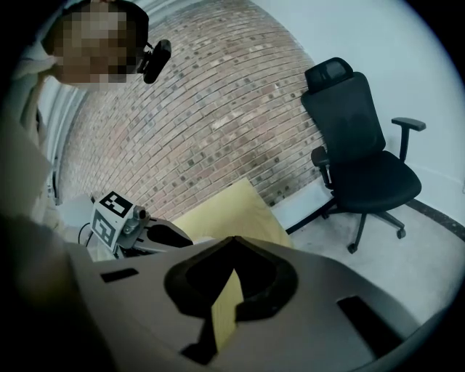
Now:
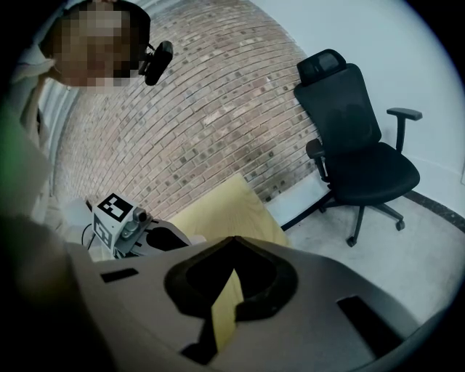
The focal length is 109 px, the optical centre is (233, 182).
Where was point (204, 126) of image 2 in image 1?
[213, 130]
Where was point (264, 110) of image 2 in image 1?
[272, 116]
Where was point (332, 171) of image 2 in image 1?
[336, 178]
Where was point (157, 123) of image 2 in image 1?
[166, 125]
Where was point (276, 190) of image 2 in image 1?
[280, 195]
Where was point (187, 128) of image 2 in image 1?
[196, 131]
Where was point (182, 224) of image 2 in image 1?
[188, 225]
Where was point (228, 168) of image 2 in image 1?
[234, 172]
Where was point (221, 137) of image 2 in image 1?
[229, 142]
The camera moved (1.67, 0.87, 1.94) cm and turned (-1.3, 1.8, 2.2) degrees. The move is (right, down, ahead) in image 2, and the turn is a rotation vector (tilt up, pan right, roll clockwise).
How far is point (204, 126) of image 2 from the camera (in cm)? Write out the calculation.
Match in image 1: (213, 130)
Lens distortion: small
With the camera's turn undone = (213, 130) rotated by (1.3, -1.8, -2.2) degrees = (207, 127)
Disparity in x = 207 - 204 = 3 px, too small to triangulate
Depth ≈ 65.4 cm
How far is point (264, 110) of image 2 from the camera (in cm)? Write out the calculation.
Match in image 1: (272, 116)
Lens distortion: too large to triangulate
Depth ≈ 64.9 cm
